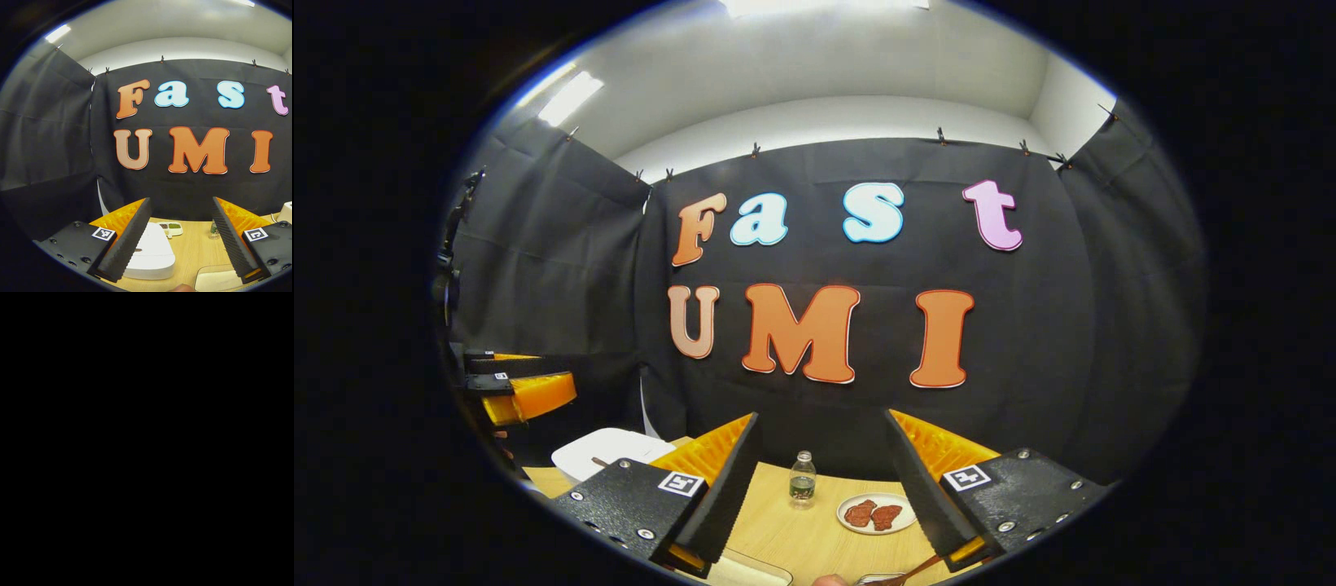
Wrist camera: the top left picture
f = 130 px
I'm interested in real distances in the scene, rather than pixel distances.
What's the distance between point (138, 55) and point (220, 162)?
Answer: I'd say 1.364 m.
Which sits further from the lens, point (230, 122) or point (93, 195)?
Answer: The more distant is point (93, 195).
Would you say point (138, 55) lies more than 2 m from where the camera is? Yes or no?
Answer: no
I'm wondering how far point (230, 122) is from point (281, 145).
Answer: About 0.350 m apart.
Measure point (93, 195) to point (175, 192), straight line.
Answer: Around 0.714 m.
